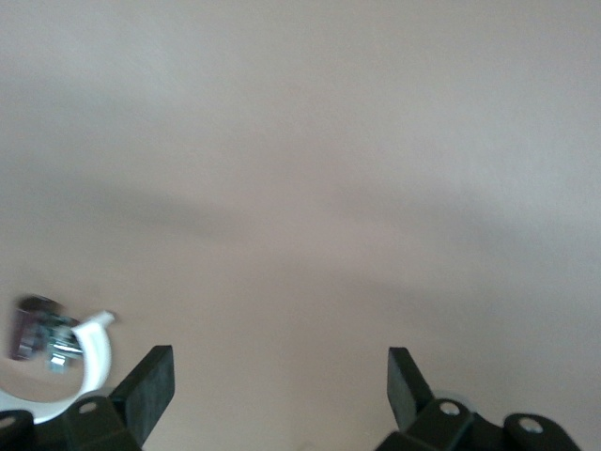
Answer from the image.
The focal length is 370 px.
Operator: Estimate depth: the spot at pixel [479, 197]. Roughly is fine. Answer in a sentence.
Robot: It's about 36 centimeters away.
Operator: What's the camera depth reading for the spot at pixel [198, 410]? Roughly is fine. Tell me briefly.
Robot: Depth: 41 centimeters.
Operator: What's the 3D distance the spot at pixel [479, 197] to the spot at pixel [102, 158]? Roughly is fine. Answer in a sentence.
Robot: I'd say 36 centimeters.
